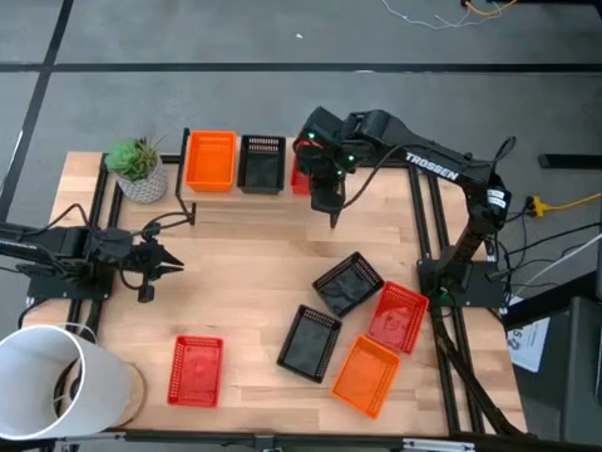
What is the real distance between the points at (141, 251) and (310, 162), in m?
0.403
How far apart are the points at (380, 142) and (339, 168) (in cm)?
12.9
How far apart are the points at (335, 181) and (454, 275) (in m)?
0.359
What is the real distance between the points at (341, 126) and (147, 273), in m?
0.524
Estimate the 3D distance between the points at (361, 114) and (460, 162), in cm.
18.7
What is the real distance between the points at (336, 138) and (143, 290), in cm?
51.1
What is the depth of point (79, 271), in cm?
89.9
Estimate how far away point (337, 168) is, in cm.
78.3
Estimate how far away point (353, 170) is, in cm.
79.4
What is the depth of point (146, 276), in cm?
89.6
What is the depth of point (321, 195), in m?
0.808
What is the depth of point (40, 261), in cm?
89.1
